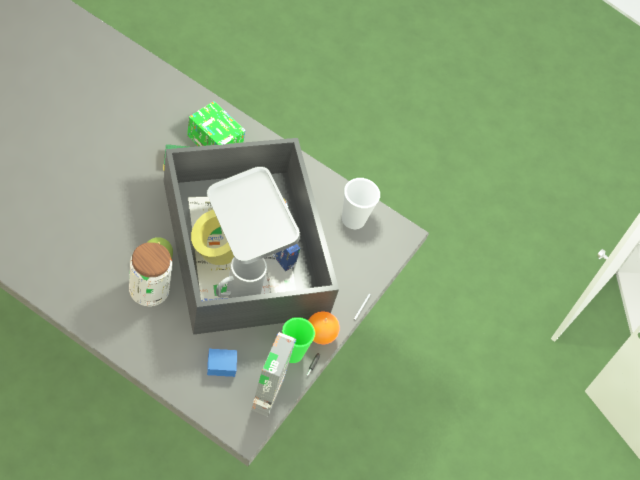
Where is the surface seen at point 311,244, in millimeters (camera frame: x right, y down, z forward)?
(-19, 10, 2494)

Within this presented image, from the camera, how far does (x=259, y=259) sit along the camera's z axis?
2355 millimetres

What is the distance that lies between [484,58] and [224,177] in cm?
148.9

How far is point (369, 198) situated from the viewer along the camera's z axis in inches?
101.07

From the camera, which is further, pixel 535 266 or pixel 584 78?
pixel 584 78

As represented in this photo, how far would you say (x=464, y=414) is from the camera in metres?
3.055

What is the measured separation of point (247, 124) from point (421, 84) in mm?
1120

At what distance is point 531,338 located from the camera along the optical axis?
322.0 centimetres

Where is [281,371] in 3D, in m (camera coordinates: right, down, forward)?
(-0.073, 0.251, 2.154)

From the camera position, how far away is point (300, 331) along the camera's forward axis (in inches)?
92.99

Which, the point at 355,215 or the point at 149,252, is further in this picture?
the point at 355,215

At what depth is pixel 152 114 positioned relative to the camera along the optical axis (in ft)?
8.780

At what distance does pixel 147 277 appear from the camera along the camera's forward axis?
2.301 m

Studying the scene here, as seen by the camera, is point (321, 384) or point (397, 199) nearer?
point (321, 384)

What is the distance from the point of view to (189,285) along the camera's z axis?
2.351 m

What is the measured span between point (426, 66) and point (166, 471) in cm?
163.4

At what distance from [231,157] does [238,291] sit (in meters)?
0.335
